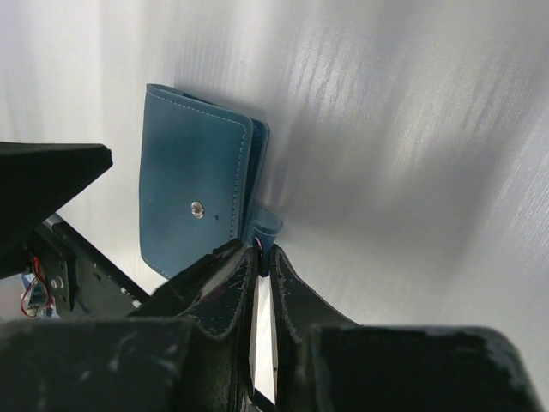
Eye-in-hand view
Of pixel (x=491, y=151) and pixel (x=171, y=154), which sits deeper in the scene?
pixel (x=171, y=154)
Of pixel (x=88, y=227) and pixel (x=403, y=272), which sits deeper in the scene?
pixel (x=88, y=227)
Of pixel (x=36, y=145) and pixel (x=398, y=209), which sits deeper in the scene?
pixel (x=36, y=145)
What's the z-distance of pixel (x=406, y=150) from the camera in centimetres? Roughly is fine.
12
